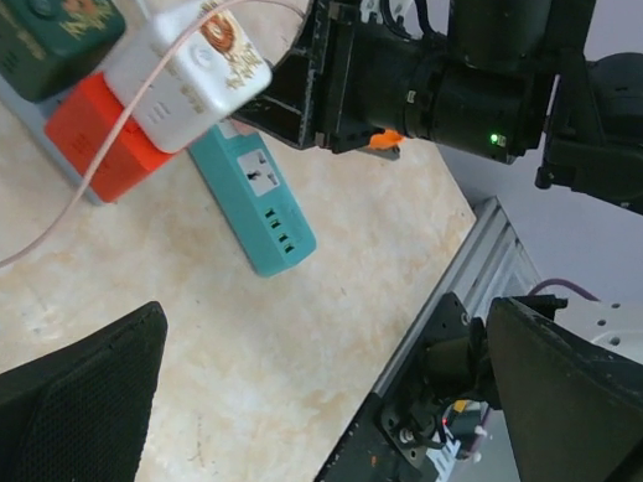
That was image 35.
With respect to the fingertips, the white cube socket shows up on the left side of the frame.
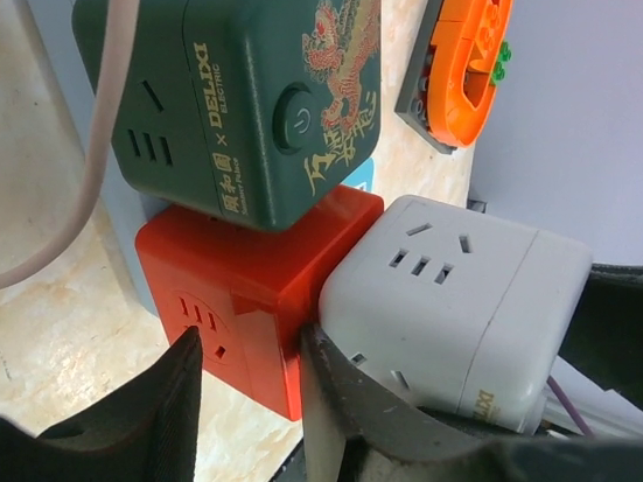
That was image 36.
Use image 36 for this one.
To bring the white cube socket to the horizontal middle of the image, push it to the left.
